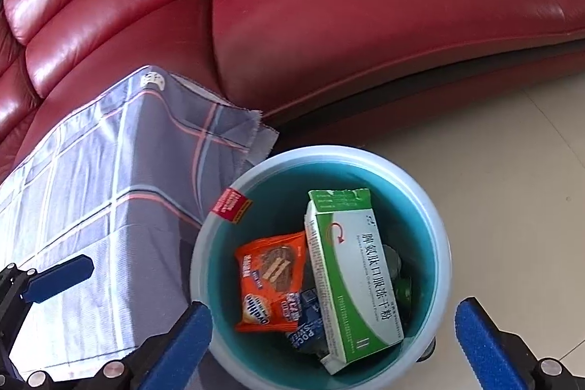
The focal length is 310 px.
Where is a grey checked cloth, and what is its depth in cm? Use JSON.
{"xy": [99, 190], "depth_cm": 27.2}
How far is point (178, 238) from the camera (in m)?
0.28
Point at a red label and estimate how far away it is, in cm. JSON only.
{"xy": [231, 206], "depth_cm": 30.1}
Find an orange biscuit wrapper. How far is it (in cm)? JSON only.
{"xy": [270, 284], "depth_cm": 28.4}
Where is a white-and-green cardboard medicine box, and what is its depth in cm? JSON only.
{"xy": [357, 281], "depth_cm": 28.6}
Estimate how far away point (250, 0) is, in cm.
50.4
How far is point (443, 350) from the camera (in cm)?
58.0
